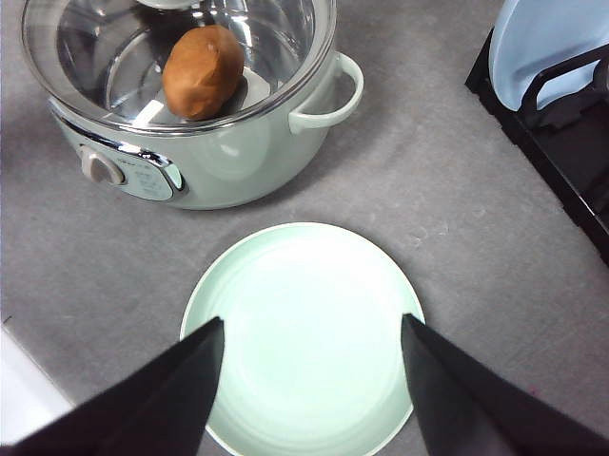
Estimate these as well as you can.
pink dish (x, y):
not in this picture
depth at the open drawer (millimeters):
no open drawer visible
potato position in the image:
column 202, row 71
the surface at column 542, row 410 z distance from camera (millimeters):
77
